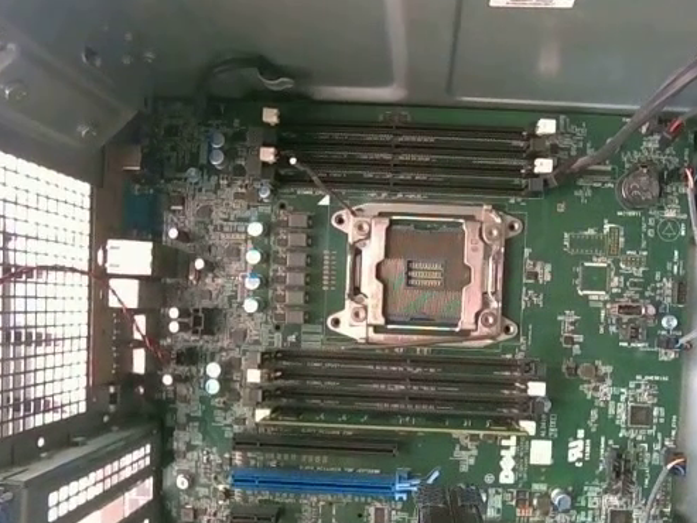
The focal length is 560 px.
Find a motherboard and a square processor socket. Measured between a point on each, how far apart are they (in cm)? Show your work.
Motherboard: at (397, 313), depth ~ 30.2 cm
Square processor socket: at (423, 262), depth ~ 30.2 cm
Offset across the image ~ 3.1 cm
Depth offset = 30.2 - 30.2 = 0.0 cm
Total distance = sqrt(offset across the image**2 + depth offset**2) = sqrt(3.1**2 + 0.0**2) = 3.1 cm
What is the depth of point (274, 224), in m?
0.305
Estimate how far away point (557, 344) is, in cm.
30.5
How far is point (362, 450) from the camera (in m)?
0.299
